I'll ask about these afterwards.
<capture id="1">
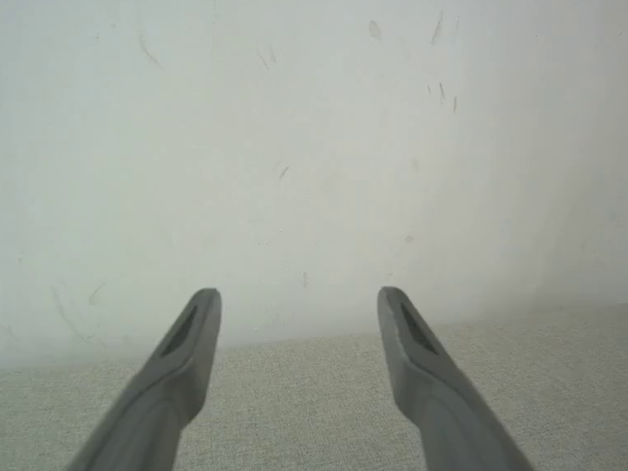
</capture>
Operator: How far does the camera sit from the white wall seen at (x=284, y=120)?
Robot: around 40.3 cm
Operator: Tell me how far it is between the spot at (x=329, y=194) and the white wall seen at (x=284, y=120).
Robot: around 9.2 cm
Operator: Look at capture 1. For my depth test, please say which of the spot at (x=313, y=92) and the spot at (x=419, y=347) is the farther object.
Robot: the spot at (x=313, y=92)
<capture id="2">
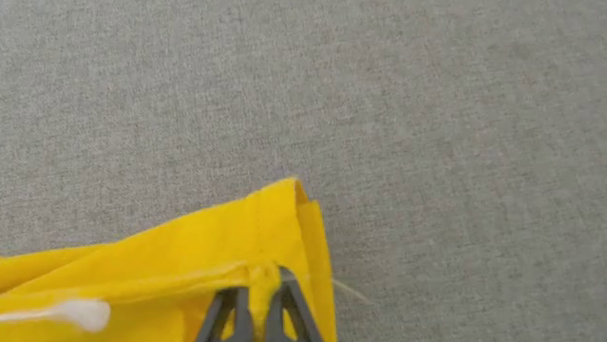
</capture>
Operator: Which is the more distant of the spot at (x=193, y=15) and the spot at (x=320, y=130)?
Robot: the spot at (x=193, y=15)
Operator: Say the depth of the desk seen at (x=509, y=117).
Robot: around 18.9 cm
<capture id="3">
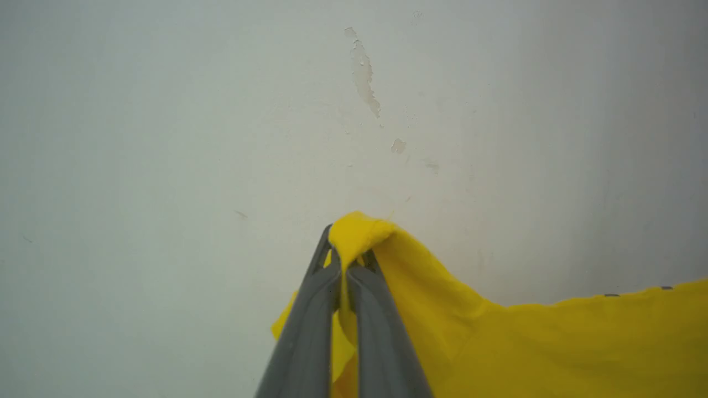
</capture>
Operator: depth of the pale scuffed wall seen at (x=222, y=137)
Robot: around 32.8 cm
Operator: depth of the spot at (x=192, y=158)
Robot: around 32.4 cm
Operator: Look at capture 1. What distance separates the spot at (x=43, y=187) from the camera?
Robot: around 37.9 cm
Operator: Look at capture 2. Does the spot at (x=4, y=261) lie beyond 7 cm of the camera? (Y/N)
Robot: Y
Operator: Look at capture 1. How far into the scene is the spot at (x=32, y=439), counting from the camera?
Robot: around 25.6 cm
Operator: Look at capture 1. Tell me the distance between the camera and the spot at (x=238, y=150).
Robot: around 40.4 cm
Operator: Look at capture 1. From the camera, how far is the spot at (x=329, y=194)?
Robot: around 44.3 cm
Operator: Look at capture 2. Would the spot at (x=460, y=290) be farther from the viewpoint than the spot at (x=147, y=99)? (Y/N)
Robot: N
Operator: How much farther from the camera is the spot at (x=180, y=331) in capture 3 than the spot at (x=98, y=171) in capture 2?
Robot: 14.6 cm
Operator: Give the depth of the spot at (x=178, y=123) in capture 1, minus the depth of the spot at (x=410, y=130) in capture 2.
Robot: 19.7 cm
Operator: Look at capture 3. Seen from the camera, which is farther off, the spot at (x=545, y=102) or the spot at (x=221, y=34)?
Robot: the spot at (x=545, y=102)
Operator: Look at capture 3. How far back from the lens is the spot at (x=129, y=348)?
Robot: around 31.6 cm
